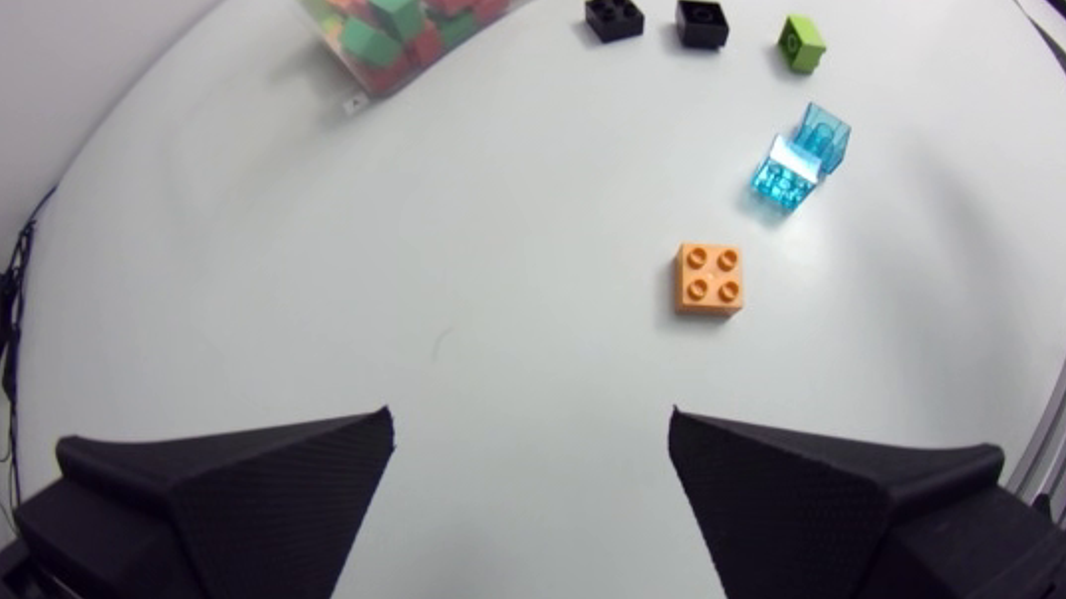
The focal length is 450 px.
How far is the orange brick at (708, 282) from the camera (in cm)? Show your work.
Physical span: about 3.4 cm
Opposite edges: (708, 244), (708, 314)
Span in the image = 314 - 244 = 70 px
Depth = focal length * physical span / span in the image = 450 * 3.4 / 70 = 21.9 cm
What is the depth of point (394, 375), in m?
0.23
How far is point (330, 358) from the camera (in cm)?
24.1
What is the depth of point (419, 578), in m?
0.20
